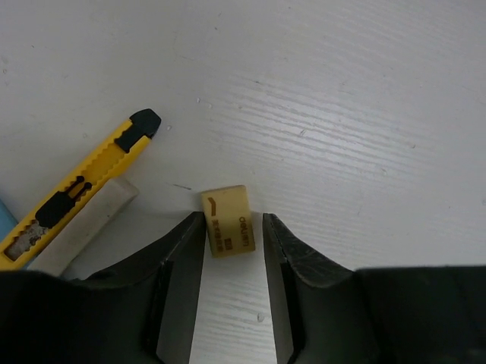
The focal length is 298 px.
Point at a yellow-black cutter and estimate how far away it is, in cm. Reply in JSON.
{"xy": [84, 185], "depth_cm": 13.4}
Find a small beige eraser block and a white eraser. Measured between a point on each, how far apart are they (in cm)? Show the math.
Small beige eraser block: pixel (229, 221), depth ~ 14.4 cm
White eraser: pixel (87, 228), depth ~ 12.8 cm
Gap across the image ~ 6.1 cm
Depth gap = 14.4 - 12.8 = 1.6 cm
Total distance = sqrt(gap across the image**2 + depth gap**2) = sqrt(6.1**2 + 1.6**2) = 6.3 cm
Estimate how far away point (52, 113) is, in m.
0.14
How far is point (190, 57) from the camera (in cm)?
14.5
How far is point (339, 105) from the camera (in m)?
0.16
